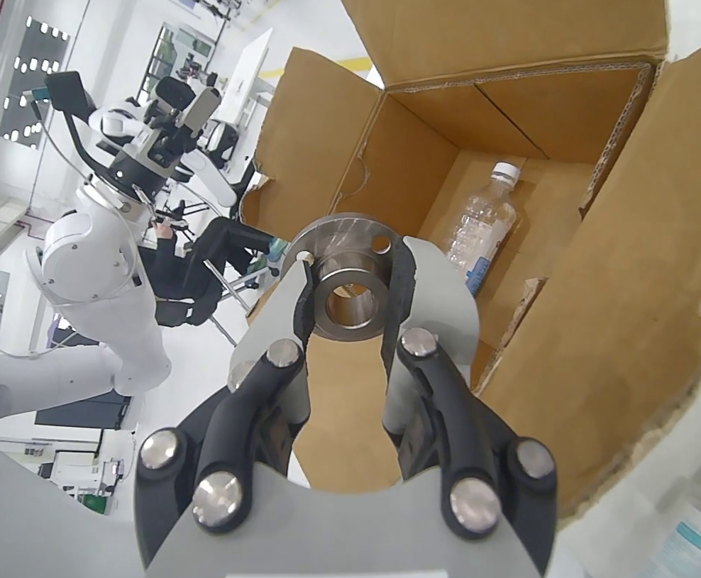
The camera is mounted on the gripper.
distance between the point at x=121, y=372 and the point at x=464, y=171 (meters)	0.625
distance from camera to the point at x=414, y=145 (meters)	0.459
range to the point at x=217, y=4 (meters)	5.753
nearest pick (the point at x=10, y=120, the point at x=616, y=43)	point at x=616, y=43
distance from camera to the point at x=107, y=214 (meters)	0.360
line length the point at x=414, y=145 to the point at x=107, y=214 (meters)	0.384
